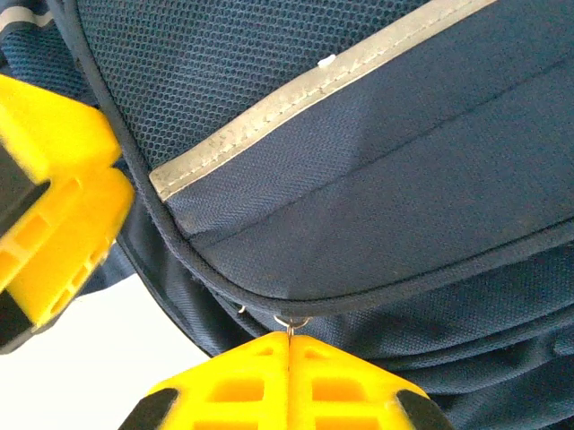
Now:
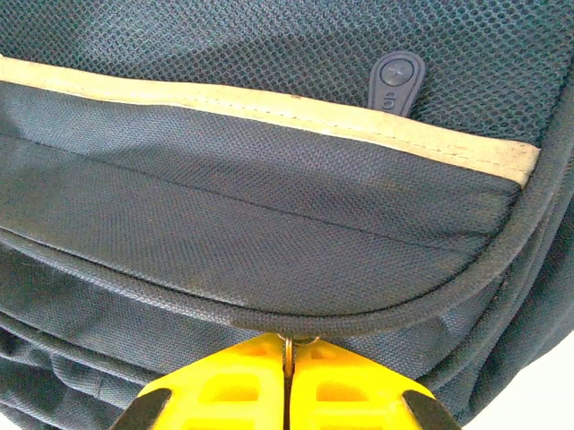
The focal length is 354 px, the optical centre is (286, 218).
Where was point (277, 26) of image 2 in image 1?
out of view
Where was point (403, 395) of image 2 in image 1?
on the gripper
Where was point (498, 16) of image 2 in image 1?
out of view
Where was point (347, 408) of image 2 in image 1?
on the gripper
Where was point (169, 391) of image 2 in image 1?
on the gripper
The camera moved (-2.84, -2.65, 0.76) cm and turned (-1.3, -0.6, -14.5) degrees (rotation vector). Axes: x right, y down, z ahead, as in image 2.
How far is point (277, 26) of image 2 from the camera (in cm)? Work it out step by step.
Match in image 1: out of view, so can't triangulate
Estimated depth ≈ 10.2 cm
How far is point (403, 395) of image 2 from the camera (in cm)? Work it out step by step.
Match in image 1: it moves with the camera, so can't triangulate
Estimated depth ≈ 6.2 cm
